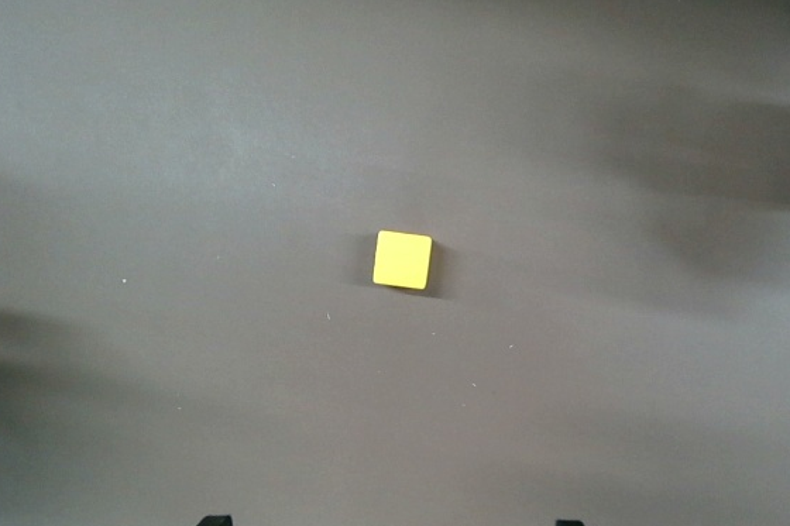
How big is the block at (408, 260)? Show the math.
Physical span ~ 5.1 cm
Edges: (375, 256), (429, 263)
Span in pixels = sqrt((429 - 375)**2 + (263 - 256)**2) = 54 px
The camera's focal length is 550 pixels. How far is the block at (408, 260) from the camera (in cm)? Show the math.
Depth = focal length * physical span / span in pixels = 550 * 5.1 / 54 = 51.9 cm
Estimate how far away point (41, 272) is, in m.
0.580
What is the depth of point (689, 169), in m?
0.536
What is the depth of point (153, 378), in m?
0.591
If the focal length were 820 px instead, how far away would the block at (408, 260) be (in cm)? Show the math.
Depth = focal length * physical span / span in pixels = 820 * 5.1 / 54 = 77.4 cm
